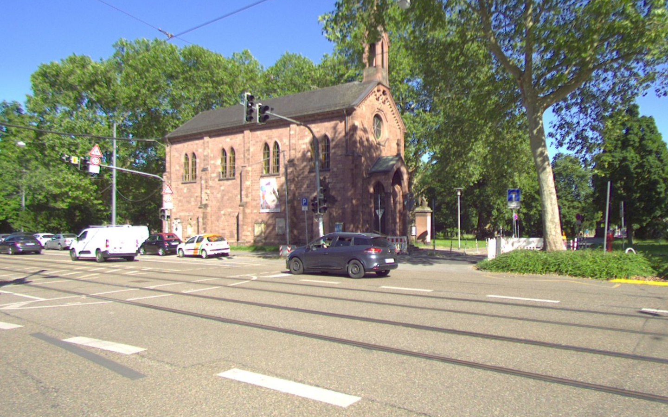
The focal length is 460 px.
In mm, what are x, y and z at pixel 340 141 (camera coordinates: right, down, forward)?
(492, -4530, 32121)

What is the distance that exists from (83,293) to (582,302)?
12944 mm

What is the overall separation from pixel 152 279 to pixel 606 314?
15007 mm

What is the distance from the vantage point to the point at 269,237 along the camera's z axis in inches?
1387

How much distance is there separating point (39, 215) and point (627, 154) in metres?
76.0

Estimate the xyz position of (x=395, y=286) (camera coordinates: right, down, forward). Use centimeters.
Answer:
(191, 232, 1412)

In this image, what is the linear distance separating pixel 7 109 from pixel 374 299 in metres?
74.8

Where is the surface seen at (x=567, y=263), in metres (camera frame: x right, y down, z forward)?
(7.98, 1.83, 15.37)

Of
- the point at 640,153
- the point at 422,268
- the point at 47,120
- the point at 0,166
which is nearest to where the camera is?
the point at 422,268

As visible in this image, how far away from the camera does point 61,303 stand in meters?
11.2

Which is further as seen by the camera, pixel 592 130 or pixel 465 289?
pixel 592 130

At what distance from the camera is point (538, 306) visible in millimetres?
9546

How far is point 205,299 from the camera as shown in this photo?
37.2ft

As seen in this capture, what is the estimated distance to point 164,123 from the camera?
5010cm

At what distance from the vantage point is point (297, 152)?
112 ft

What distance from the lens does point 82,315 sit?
31.5 ft

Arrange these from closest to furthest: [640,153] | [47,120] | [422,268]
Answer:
[422,268] → [640,153] → [47,120]

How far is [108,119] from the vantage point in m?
55.2

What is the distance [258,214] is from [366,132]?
10337 mm

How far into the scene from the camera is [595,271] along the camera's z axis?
14740mm

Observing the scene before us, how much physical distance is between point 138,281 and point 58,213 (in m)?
54.4

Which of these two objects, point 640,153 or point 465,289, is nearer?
point 465,289
